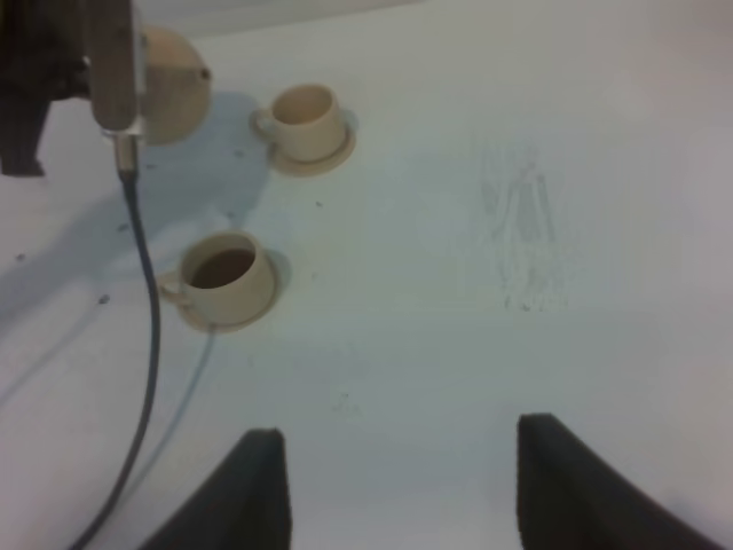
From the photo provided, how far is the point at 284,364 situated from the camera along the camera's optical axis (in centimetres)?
41.3

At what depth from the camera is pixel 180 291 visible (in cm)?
43.2

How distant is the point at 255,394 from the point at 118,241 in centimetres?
18.7

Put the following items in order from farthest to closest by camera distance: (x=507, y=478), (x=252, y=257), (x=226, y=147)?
(x=226, y=147) → (x=252, y=257) → (x=507, y=478)

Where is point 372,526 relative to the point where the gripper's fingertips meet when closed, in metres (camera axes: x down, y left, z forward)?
(0.090, 0.000, 0.221)

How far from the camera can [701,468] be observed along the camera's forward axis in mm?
101

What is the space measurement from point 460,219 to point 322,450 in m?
0.185

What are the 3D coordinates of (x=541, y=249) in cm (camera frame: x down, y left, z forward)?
(-1.9, -11.2, 43.7)

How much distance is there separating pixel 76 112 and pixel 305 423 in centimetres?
41.4

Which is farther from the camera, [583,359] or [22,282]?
[22,282]

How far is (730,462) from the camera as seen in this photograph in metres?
0.094

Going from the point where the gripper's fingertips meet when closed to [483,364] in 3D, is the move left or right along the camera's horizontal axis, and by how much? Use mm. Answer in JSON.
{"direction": "right", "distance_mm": 63}

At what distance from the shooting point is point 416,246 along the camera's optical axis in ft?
1.499

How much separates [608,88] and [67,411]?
0.442m

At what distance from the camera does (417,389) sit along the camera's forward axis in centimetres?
38.6

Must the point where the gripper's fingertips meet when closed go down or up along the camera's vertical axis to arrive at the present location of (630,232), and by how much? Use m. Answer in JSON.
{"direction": "up", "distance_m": 0.060}

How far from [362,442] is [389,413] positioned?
2.3 cm

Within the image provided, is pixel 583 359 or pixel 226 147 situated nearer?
pixel 583 359

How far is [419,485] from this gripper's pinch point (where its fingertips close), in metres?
0.243

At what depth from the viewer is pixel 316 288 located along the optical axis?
17.66 inches

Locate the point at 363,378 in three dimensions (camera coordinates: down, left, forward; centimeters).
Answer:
(5.7, 0.0, 39.7)

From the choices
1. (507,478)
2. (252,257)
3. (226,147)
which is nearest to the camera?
(507,478)

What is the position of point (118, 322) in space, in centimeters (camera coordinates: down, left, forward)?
(2.8, 16.2, 45.9)

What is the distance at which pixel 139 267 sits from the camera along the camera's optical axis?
49.0 cm

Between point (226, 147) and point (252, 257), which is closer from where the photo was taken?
point (252, 257)

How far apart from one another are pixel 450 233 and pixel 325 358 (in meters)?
0.122

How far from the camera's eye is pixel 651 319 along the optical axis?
1.281 feet
